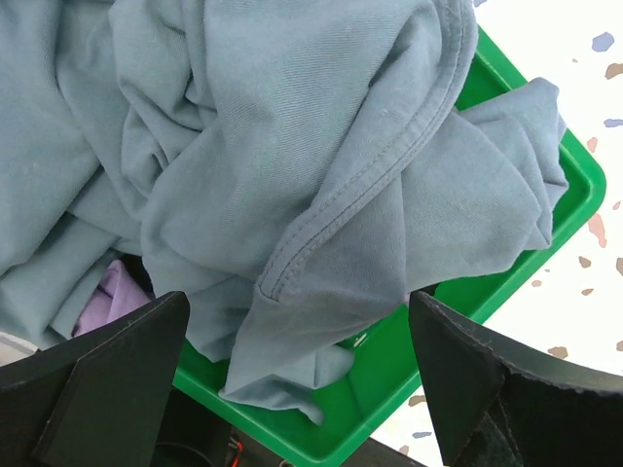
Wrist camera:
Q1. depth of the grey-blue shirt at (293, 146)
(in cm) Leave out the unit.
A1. 11.8

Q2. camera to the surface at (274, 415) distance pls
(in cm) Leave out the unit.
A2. 24.2

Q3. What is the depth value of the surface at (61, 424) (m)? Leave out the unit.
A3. 0.074

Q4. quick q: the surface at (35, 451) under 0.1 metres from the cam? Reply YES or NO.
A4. YES

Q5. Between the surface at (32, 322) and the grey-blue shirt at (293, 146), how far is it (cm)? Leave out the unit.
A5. 16.3

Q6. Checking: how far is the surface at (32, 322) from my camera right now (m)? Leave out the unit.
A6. 0.184

